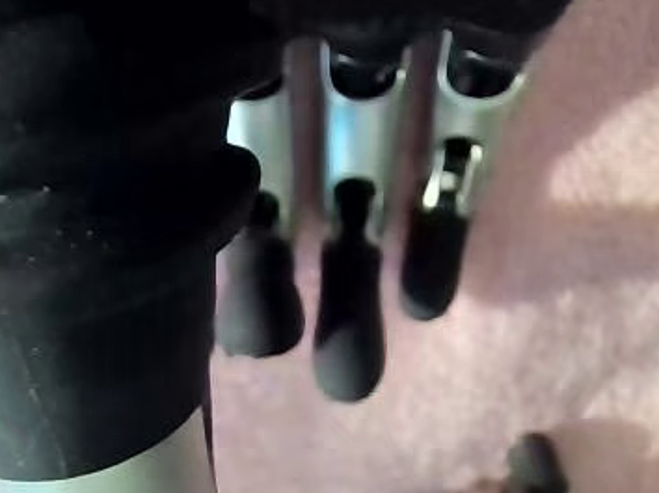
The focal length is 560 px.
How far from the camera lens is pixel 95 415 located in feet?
0.199

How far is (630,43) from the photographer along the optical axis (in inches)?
5.10

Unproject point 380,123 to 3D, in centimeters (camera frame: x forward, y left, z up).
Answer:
(12.1, -1.1, 2.6)

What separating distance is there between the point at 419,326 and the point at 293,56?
0.079 metres

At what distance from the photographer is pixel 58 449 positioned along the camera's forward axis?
0.061 m

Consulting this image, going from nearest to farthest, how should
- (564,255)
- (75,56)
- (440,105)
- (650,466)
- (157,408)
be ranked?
(75,56) < (157,408) < (440,105) < (564,255) < (650,466)

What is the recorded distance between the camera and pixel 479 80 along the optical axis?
113 mm

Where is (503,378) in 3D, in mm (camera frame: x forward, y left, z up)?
(167, -51, -39)

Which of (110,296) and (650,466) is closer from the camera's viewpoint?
(110,296)

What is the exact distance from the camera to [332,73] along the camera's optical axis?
0.379 ft

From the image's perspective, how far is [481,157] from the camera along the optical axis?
4.88 inches

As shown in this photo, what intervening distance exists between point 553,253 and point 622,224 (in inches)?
0.74

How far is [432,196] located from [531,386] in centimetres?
7.5

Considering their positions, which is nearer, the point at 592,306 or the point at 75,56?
the point at 75,56

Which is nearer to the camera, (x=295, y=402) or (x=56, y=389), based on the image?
(x=56, y=389)

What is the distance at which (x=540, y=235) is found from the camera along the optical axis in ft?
0.489

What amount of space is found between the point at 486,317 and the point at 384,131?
65 millimetres

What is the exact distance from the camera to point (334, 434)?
0.546 ft

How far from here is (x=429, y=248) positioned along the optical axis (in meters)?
0.136

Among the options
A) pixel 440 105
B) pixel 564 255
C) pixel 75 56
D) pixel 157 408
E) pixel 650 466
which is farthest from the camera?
pixel 650 466

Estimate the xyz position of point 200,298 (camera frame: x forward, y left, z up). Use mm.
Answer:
(64, 15, -6)

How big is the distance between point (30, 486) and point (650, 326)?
16.3cm
